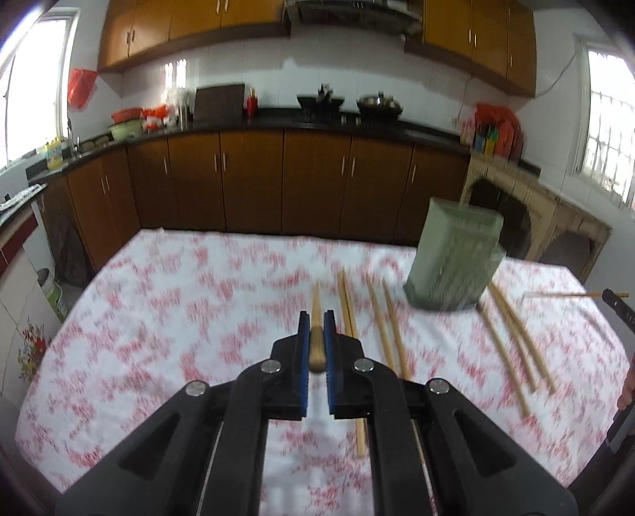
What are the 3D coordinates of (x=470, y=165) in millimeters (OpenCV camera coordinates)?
(968, -592, 1236)

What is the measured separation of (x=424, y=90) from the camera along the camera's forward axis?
1.478 m

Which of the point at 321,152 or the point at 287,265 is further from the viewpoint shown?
the point at 321,152

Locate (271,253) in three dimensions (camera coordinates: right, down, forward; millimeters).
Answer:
(-77, -10, 410)

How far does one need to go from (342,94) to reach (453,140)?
102.3 cm

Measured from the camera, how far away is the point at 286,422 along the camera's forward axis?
0.623 ft

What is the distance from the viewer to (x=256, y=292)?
0.330 m

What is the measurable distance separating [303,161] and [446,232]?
122.2cm

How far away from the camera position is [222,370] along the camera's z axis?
227 millimetres

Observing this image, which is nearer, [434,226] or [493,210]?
[434,226]

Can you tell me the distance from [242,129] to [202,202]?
1.830ft

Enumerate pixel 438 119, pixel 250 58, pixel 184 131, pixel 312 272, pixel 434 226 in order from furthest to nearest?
pixel 438 119 > pixel 250 58 > pixel 184 131 > pixel 312 272 > pixel 434 226

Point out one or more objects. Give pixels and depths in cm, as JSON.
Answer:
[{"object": "green holder", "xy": [456, 258], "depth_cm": 27.0}, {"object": "bench", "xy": [178, 301], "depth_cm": 29.7}, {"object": "table", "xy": [158, 318], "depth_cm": 26.7}]

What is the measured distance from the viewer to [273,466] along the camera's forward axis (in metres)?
0.152

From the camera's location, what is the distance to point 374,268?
39.9 centimetres

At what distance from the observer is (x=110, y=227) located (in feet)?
3.821

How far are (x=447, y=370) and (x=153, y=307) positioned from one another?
1.284ft

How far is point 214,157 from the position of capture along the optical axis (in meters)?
1.290
